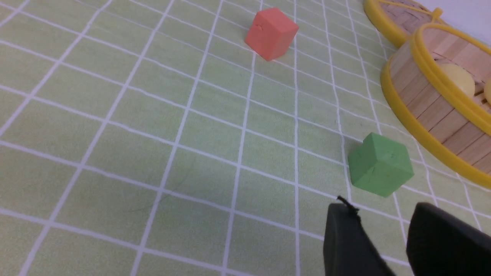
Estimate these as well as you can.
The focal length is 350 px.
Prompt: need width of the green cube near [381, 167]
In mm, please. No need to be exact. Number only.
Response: 53

